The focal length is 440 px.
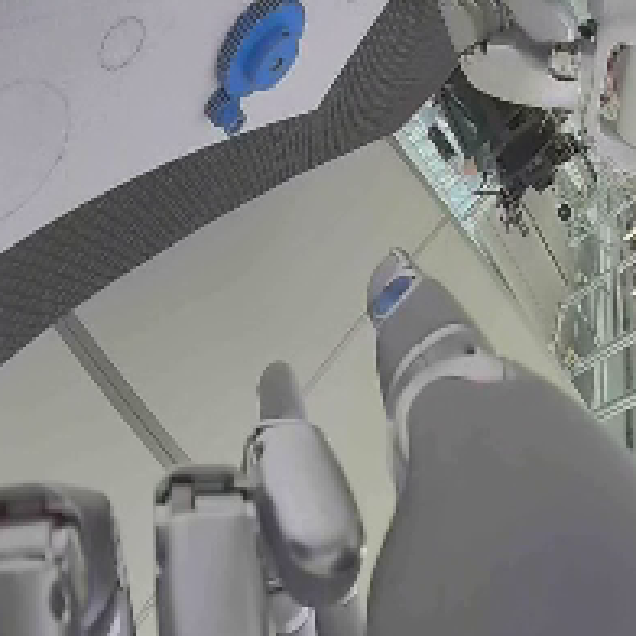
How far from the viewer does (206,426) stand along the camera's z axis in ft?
3.640

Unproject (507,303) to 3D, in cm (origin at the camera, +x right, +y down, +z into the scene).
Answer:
(67.0, -6.1, 148.5)

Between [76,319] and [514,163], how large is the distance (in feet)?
6.377

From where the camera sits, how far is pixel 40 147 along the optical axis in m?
0.192

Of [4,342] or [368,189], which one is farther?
[368,189]

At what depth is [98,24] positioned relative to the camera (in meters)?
0.171

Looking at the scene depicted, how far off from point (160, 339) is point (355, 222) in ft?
2.120

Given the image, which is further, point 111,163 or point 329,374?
point 329,374

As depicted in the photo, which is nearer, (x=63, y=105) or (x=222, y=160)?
(x=63, y=105)

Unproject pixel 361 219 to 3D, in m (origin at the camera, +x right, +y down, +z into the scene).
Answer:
(0.132, -0.251, 1.392)

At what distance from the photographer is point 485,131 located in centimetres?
197.8

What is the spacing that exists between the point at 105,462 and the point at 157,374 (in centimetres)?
20.7

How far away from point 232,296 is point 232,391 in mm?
199

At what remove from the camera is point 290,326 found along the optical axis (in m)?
1.277

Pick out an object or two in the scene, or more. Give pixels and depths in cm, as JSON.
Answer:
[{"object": "gear", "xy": [257, 37], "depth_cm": 25.3}]

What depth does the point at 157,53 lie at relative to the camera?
21.5cm

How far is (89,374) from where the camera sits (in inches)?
36.97

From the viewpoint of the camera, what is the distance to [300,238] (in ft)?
4.229
